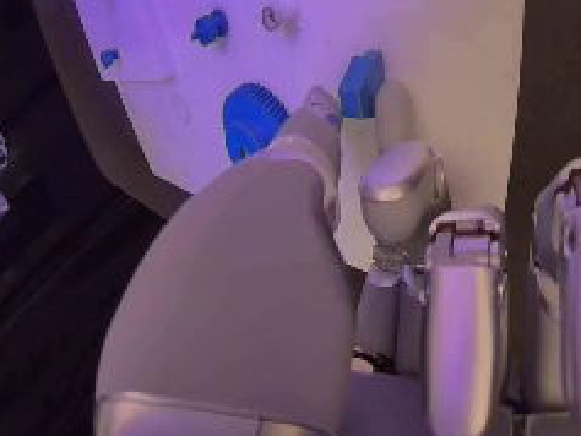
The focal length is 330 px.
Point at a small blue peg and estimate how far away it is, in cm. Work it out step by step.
Position in the image: (361, 86)
Endpoints: (361, 55), (361, 118)
Span in pixels = 118 - 55 = 63 px
Real span ≈ 2.4 cm
Depth = focal length × real span / span in pixels = 330 × 2.4 / 63 = 12.6 cm
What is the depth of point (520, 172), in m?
0.137
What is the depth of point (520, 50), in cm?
11.2
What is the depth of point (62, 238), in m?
0.837
